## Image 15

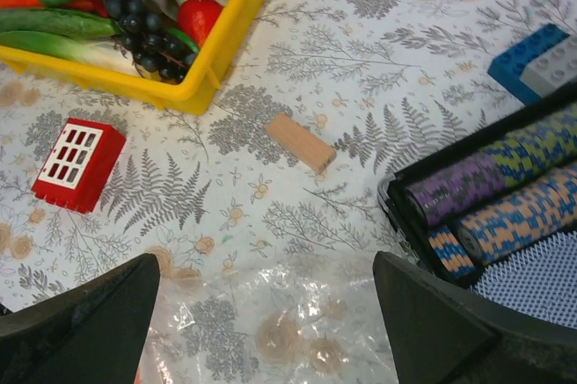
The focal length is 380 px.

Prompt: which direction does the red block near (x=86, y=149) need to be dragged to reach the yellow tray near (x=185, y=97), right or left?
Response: Right

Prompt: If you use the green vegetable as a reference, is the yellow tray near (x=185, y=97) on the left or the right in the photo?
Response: Right

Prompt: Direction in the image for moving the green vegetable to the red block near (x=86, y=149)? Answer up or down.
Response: Down

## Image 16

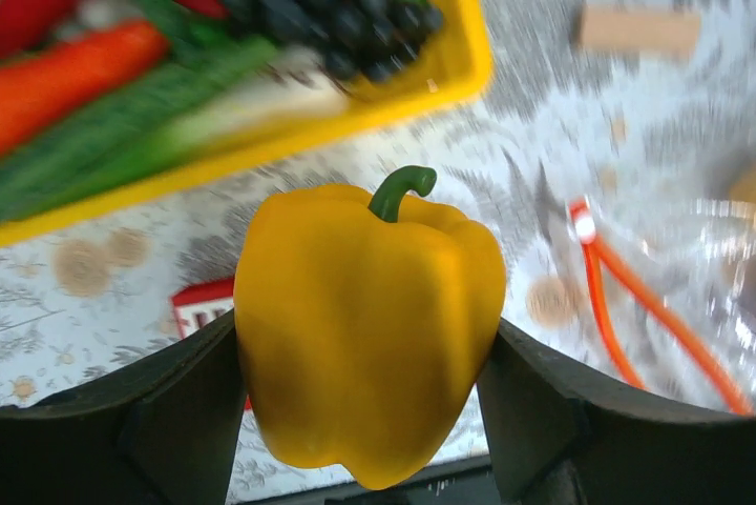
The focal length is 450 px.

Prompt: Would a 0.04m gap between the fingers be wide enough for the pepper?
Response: No

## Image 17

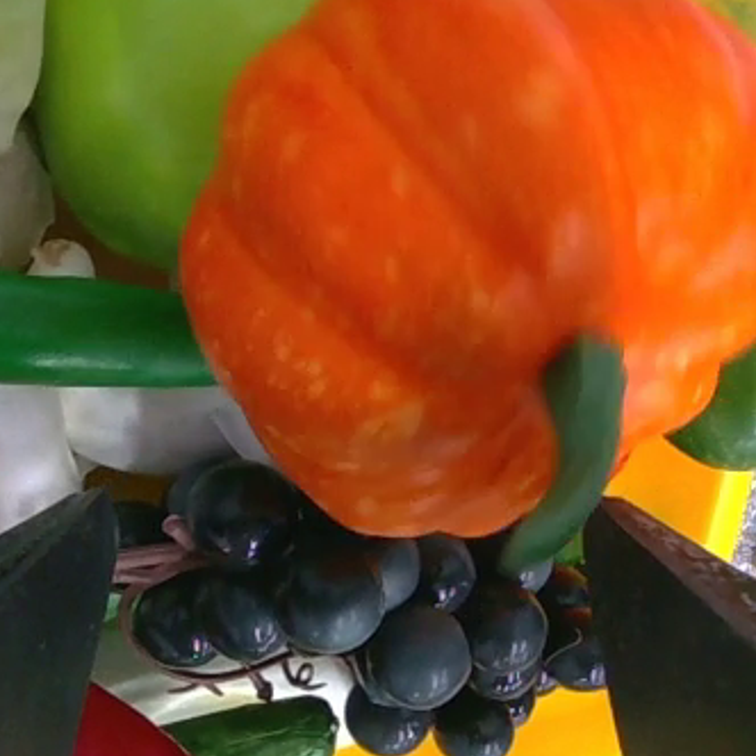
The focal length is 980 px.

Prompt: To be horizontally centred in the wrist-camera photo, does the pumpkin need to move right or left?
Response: Left

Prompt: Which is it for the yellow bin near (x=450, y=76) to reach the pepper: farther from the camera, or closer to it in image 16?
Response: Closer

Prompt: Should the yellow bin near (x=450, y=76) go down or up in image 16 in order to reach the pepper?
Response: Down

